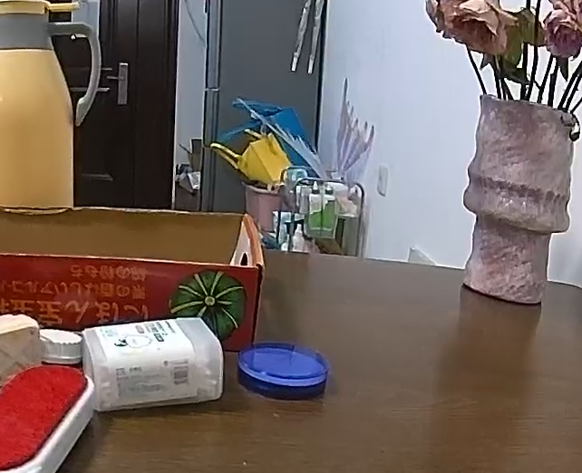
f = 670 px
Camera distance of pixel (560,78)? 79.7 cm
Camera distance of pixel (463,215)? 152.4 cm
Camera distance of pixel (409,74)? 196.7 cm
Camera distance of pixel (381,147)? 222.5 cm
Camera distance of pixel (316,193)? 223.0 cm
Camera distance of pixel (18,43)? 71.0 cm
